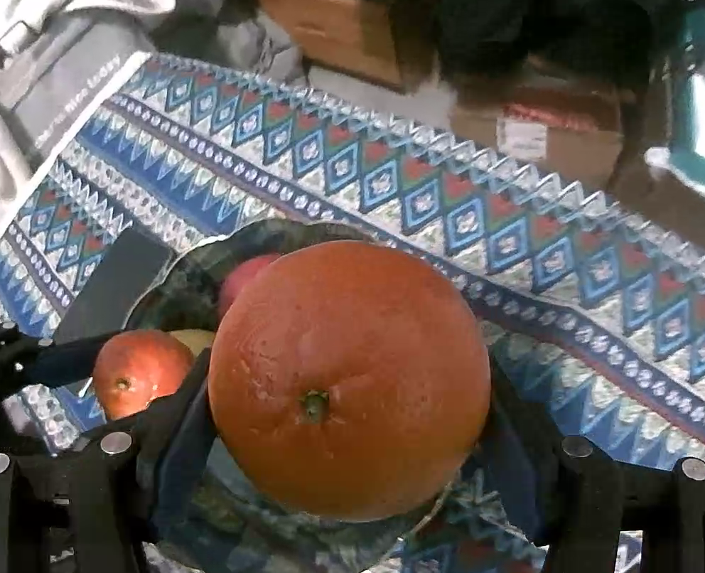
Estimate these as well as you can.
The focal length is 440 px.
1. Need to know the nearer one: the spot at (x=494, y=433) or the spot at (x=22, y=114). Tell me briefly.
The spot at (x=494, y=433) is closer to the camera.
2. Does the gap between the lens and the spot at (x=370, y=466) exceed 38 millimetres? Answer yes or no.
yes
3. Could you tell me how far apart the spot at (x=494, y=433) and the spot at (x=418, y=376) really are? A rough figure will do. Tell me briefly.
Looks like 26 millimetres.
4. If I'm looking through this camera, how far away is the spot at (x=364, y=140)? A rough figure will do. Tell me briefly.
The spot at (x=364, y=140) sits about 341 millimetres away.
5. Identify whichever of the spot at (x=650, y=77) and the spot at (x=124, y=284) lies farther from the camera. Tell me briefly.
Probably the spot at (x=650, y=77).
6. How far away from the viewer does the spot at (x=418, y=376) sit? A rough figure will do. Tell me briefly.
It's 79 millimetres away.
